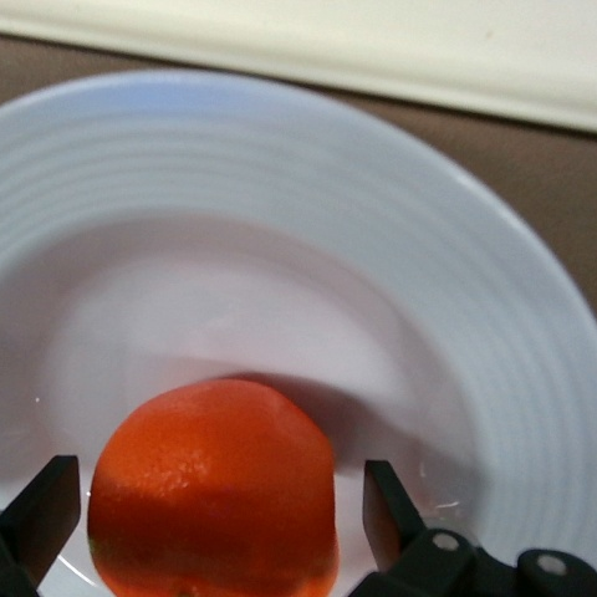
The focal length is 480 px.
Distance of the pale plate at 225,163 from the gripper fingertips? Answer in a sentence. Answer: The distance separating the pale plate at 225,163 from the fingertips is 11.1 cm.
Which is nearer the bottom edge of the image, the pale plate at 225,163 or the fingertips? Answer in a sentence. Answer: The fingertips are nearer the bottom of the image than the pale plate at 225,163.
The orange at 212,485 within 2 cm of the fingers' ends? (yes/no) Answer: no
